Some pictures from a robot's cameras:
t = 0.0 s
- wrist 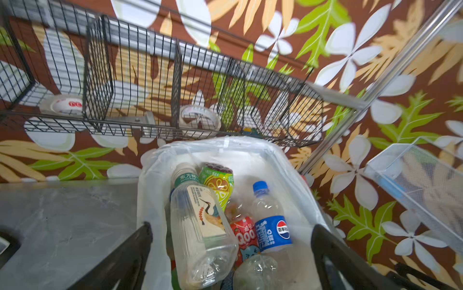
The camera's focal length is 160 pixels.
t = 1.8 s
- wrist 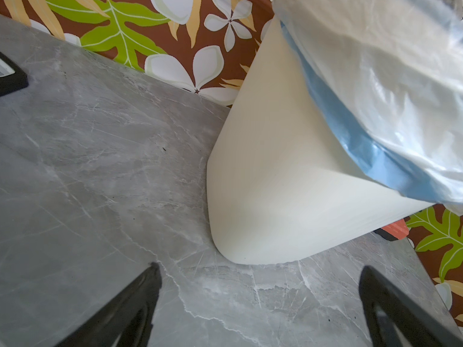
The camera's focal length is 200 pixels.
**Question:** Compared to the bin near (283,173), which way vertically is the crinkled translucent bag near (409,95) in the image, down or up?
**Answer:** up

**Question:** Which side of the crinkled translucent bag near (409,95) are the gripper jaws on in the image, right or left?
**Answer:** left

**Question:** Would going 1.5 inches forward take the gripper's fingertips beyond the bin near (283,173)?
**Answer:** no

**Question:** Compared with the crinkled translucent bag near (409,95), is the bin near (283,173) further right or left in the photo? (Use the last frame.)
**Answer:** left

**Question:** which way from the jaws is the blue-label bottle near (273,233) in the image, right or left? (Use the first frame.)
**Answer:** right

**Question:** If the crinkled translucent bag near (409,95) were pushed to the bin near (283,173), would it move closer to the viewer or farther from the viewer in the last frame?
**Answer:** farther

